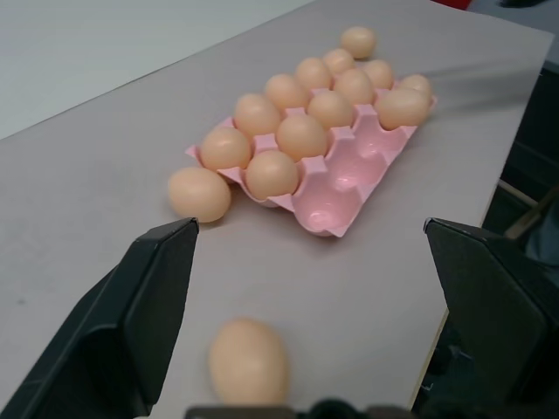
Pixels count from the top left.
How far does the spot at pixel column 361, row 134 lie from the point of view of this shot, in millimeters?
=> 305 mm
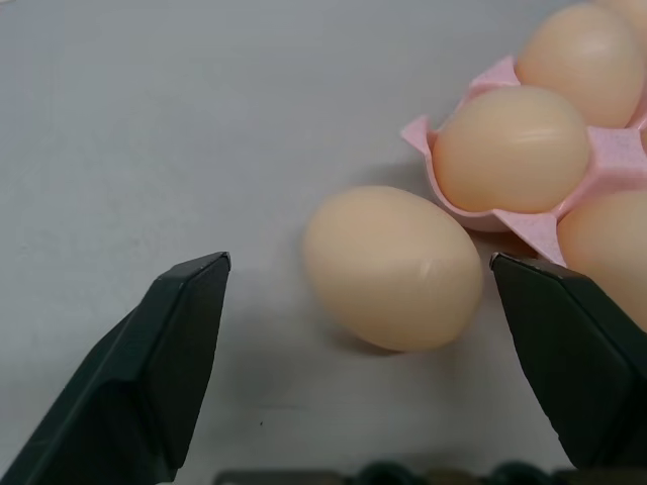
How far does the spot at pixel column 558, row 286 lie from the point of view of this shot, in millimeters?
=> 75 mm
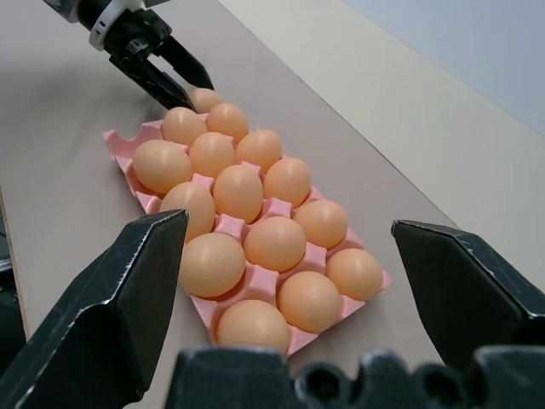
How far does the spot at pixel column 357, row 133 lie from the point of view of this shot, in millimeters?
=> 448 mm
